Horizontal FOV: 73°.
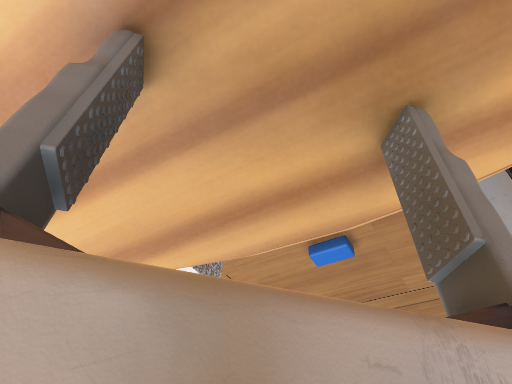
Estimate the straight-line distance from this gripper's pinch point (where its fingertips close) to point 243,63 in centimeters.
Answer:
1.8

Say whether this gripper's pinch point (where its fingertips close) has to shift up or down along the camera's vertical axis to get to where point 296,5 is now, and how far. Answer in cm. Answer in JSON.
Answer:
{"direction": "up", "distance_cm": 2.5}

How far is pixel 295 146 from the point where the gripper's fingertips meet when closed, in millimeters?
28

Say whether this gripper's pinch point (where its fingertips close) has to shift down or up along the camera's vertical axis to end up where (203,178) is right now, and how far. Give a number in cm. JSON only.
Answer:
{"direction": "down", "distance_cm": 3.2}

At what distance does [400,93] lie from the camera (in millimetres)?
138

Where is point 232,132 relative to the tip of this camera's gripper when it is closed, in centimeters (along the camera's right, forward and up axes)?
(-1.8, 1.4, -1.2)

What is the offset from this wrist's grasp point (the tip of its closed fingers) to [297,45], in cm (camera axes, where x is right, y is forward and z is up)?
(0.8, -1.4, 1.5)

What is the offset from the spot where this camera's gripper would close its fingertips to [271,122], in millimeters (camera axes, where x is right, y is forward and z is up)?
(-1, 10, -9)

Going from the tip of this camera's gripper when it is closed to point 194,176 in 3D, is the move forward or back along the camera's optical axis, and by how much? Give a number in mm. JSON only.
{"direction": "forward", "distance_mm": 34}

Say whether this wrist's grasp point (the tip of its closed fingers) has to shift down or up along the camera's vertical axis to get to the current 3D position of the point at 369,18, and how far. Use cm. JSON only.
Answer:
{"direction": "up", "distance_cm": 2.1}

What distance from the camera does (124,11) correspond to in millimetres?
122

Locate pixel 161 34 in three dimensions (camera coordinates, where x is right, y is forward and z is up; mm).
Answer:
(-35, 127, 58)

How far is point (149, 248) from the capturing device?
0.219 meters

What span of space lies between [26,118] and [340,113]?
0.112m

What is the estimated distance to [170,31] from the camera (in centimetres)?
12.6

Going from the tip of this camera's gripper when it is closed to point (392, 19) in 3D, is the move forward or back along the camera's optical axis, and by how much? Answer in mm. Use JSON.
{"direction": "back", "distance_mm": 21}

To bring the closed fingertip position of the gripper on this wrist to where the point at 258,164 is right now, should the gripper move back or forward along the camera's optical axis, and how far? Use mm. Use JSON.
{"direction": "forward", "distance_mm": 26}

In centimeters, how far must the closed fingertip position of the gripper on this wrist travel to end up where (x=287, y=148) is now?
2.8

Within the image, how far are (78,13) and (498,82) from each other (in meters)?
0.159
